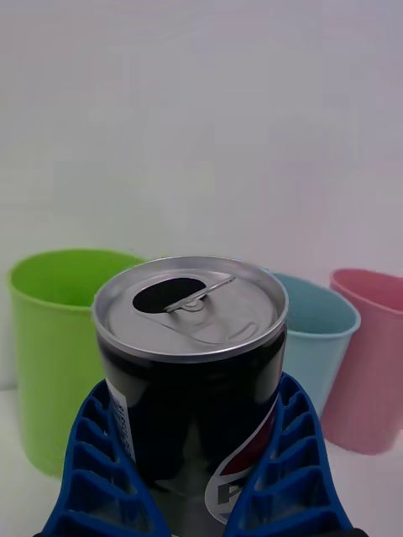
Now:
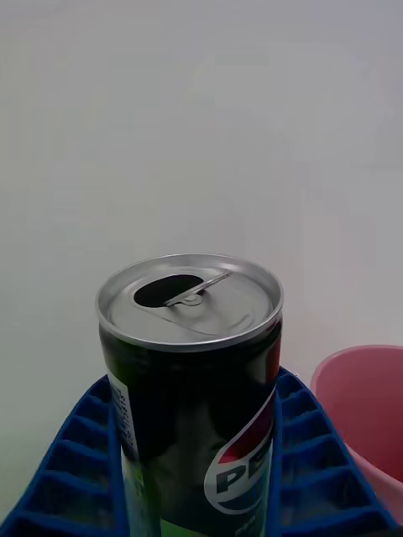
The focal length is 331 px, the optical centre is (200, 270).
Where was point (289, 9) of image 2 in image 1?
[371, 58]
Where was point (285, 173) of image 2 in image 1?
[345, 155]
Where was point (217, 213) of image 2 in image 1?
[300, 169]
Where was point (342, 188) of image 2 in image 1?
[381, 176]
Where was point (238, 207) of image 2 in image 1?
[313, 169]
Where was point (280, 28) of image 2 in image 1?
[363, 68]
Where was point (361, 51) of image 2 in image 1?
out of view
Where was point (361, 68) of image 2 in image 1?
out of view
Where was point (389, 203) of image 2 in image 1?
out of view
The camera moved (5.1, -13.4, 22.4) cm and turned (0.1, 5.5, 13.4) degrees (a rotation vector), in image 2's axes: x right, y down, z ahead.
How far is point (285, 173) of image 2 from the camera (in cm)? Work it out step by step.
Same point in image 1: (345, 155)
Lens distortion: small
Without the rotation = (345, 155) rotated by (-0.1, -5.5, -13.4) degrees = (280, 133)
Shift in y = 133 − 173 = -40 px
Pixels from centre = 133 − 270 = -137 px
Depth = (focal length × move down − pixels from centre × move ahead) ÷ shift = (331 × (-13.4) − (-137) × 22.4) ÷ (-40) = (-4435.4 − (-3068.8)) ÷ (-40) = -1366.6 ÷ (-40) = 34.2 cm
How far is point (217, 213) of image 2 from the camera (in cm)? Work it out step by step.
Same point in image 1: (300, 169)
Lens distortion: small
Without the rotation = (300, 169) rotated by (-0.1, -5.5, -13.4) degrees = (241, 155)
Shift in y = 155 − 213 = -58 px
Pixels from centre = 155 − 270 = -115 px
Depth = (focal length × move down − pixels from centre × move ahead) ÷ shift = (331 × (-13.4) − (-115) × 22.4) ÷ (-58) = (-4435.4 − (-2576)) ÷ (-58) = -1859.4 ÷ (-58) = 32.1 cm
